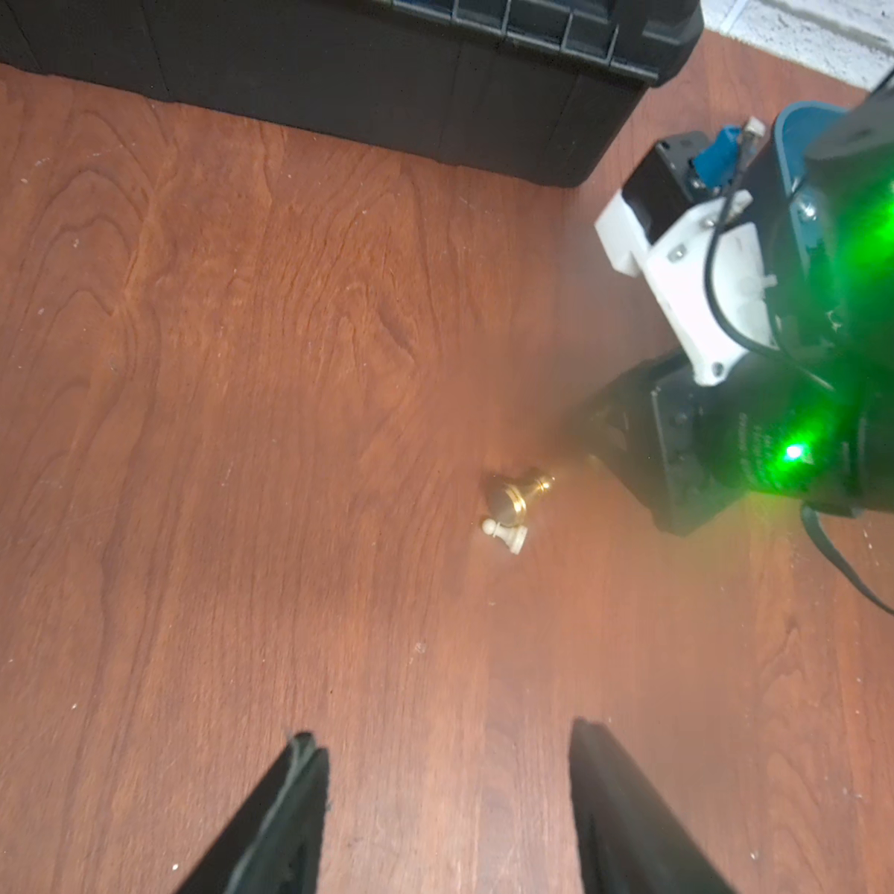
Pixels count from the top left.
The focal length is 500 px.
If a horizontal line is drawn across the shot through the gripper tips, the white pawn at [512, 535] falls above it.
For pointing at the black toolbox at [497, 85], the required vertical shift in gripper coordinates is up.
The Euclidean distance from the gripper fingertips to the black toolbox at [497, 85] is 12.9 inches.
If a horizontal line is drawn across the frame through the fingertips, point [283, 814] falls below it.
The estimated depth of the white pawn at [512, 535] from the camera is 11.1 inches.
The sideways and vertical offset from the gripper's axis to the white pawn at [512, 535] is 1.2 inches to the right and 3.1 inches down.
